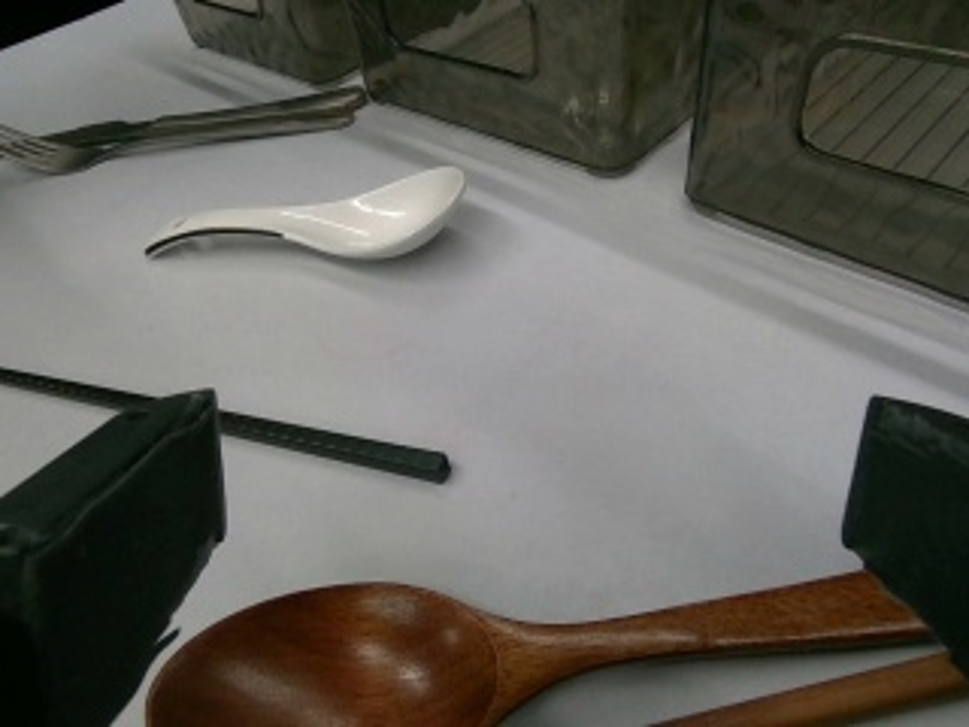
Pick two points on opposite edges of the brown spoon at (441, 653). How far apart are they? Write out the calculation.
Actual size: about 13.0 cm
Opposite edges: (170, 659), (845, 646)
Size in the image = sqrt((845 - 170)^2 + (659 - 646)^2) = 675 px
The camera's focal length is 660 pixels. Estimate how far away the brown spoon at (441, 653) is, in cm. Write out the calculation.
Distance = focal length * actual size / size in the image = 660 * 13.0 / 675 = 12.7 cm
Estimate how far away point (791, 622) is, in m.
0.123
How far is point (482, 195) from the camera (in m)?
0.249
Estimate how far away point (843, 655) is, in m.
0.125
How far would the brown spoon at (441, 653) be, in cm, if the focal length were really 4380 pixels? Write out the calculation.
Distance = focal length * actual size / size in the image = 4380 * 13.0 / 675 = 84.4 cm
